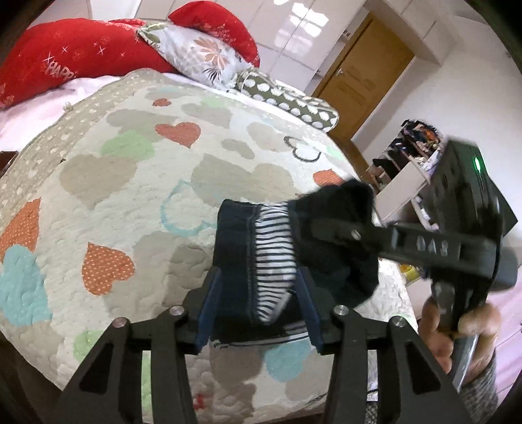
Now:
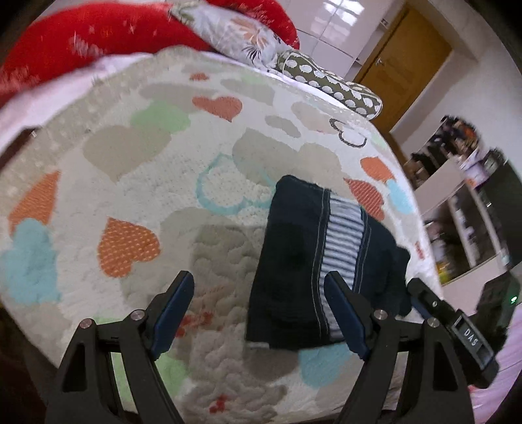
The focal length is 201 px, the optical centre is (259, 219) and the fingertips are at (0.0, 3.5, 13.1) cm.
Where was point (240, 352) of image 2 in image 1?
[210, 353]
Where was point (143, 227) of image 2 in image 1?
[119, 251]
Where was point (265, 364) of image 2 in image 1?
[233, 362]
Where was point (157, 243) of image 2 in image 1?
[131, 264]
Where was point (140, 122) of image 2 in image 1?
[109, 151]
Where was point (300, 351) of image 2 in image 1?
[263, 348]
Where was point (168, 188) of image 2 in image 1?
[137, 215]
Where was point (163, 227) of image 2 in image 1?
[135, 249]
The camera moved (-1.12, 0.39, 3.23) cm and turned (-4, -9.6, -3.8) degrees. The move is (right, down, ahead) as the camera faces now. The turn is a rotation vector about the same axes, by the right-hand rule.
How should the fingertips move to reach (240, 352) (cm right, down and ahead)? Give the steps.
Same point in image 1: (210, 353)
Lens distortion: too large to triangulate
Depth by eye ≈ 13.5 cm
Right of the camera ≈ -1.5 cm
Down from the camera ≈ 10.7 cm
From the fingertips = (right, down, depth) - fingertips = (-1.5, 10.7, 13.5) - (0.0, 3.5, 13.1) = (-1.5, 7.2, 0.4) cm
Between the fingers? no
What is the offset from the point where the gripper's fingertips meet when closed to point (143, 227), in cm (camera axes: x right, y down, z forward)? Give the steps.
Same point in image 1: (119, 251)
Lens distortion: too large to triangulate
Depth by eye ≈ 15.8 cm
Right of the camera ≈ -10.3 cm
Down from the camera ≈ 0.8 cm
From the fingertips = (right, down, depth) - fingertips = (-10.3, 0.8, 15.8) - (0.0, 3.5, 13.1) = (-10.3, -2.7, 2.7) cm
Between the fingers? no
